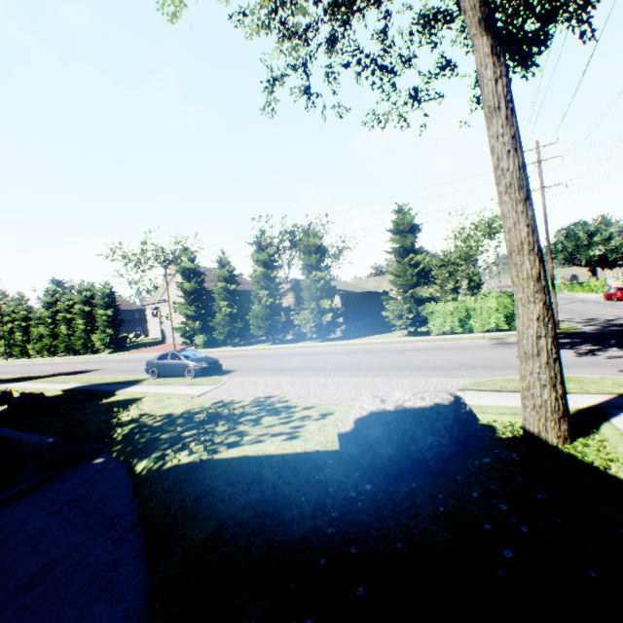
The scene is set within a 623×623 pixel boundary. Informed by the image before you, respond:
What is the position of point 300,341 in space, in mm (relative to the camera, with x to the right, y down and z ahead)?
(-1162, 3083, 32344)

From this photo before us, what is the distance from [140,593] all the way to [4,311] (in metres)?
80.6

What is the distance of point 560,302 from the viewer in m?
44.4

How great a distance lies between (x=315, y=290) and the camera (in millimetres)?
28781

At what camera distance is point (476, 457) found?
19.9ft

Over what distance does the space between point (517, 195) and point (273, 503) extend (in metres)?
7.41

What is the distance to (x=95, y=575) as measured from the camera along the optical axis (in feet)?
17.1

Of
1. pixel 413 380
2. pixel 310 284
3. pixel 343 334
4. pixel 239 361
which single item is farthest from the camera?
pixel 343 334

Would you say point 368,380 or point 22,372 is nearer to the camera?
point 368,380

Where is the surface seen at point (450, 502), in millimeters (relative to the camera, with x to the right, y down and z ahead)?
(2152, 2967, 4832)

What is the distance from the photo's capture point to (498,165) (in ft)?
20.8

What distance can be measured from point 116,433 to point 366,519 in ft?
31.3

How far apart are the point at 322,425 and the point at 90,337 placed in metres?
52.6

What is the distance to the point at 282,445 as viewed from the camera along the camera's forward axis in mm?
7625

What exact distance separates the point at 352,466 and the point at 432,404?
6.74 ft

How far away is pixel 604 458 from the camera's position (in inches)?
214

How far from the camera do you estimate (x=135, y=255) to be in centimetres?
6869

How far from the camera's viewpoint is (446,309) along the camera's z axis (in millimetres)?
23281

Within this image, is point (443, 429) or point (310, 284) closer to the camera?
point (443, 429)

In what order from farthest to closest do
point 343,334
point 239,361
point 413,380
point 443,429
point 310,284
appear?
point 343,334 > point 310,284 > point 239,361 > point 413,380 > point 443,429

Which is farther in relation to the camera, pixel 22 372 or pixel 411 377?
pixel 22 372

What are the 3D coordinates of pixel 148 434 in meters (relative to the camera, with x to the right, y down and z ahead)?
(-5.09, 3.85, 9.73)

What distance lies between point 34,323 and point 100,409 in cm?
5808
